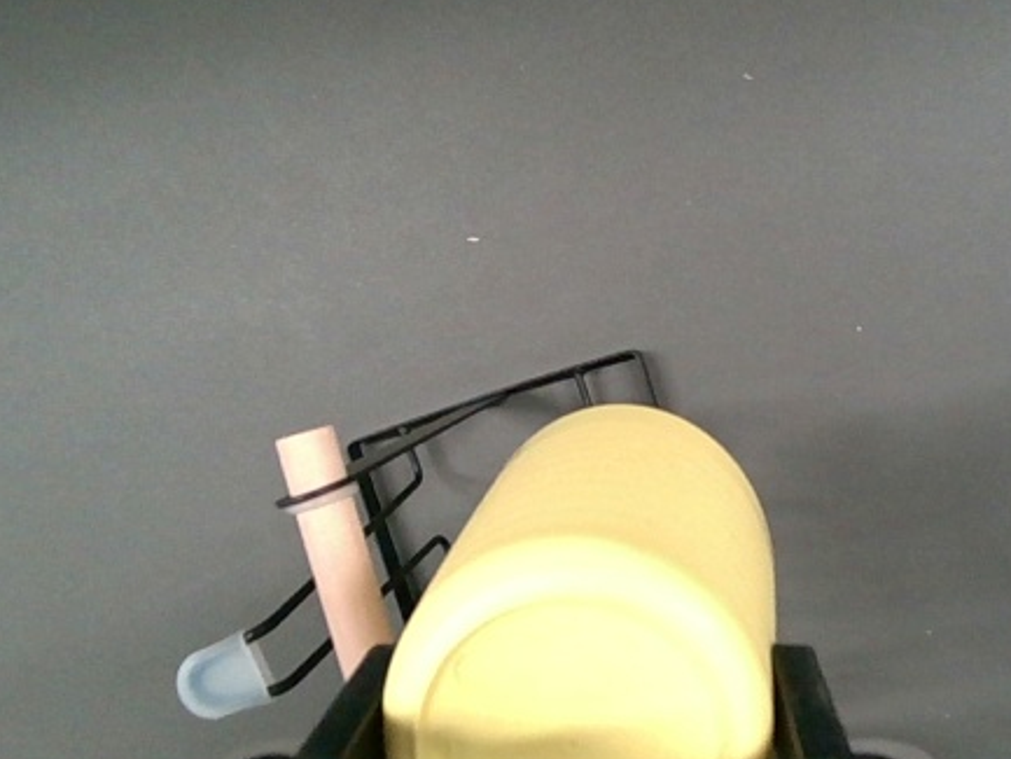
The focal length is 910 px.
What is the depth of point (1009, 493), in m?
0.37
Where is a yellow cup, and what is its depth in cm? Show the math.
Pixel: (575, 706)
Endpoints: (394, 661), (770, 671)
Size in pixels = sqrt((770 - 394)**2 + (671 - 661)**2) = 376 px
True size ~ 5.4 cm
Distance = focal length * true size / size in pixels = 910 * 5.4 / 376 = 13.1 cm
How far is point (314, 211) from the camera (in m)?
0.38
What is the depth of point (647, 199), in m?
0.37
